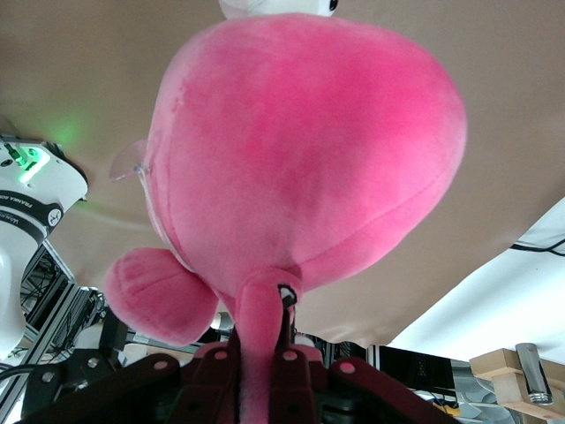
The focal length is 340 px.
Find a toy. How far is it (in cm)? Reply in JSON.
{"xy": [300, 159], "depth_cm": 14.7}
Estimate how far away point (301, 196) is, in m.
0.15
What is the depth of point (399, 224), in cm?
15.4
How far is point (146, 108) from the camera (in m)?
0.58
